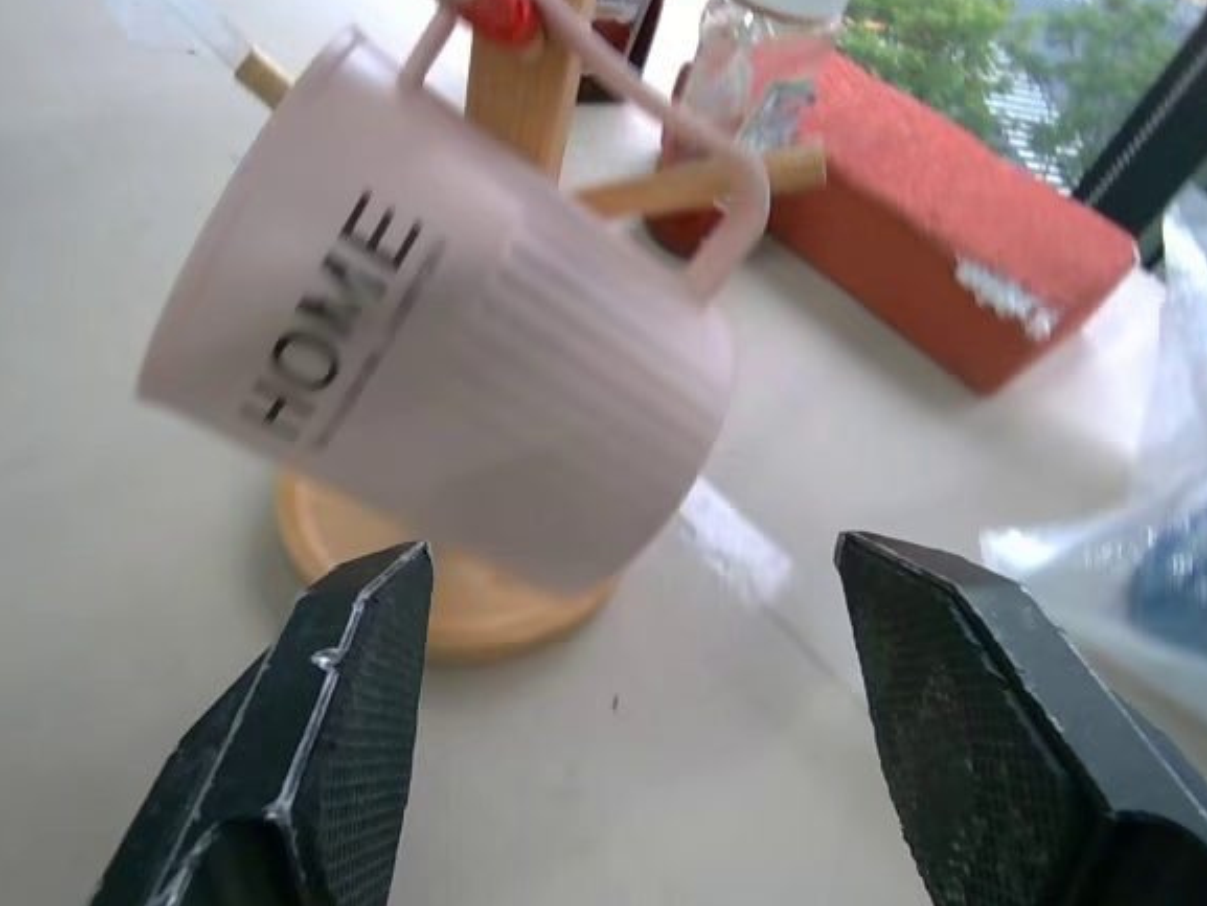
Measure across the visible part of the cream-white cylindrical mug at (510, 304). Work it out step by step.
Actual size ≈ 10.6 cm
Endpoints: (237, 167), (725, 412)
Apparent size = √((725 - 237)² + (412 - 167)²) = 546 px
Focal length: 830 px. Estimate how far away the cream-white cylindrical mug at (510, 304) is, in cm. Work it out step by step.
Depth = focal length · actual size / apparent size = 830 · 10.6 / 546 = 16.1 cm
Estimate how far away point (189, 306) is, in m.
0.139
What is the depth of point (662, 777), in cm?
24.4
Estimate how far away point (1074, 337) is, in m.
0.415
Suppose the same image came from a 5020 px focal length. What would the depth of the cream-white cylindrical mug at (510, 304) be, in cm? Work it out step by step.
Depth = focal length · actual size / apparent size = 5020 · 10.6 / 546 = 97.5 cm
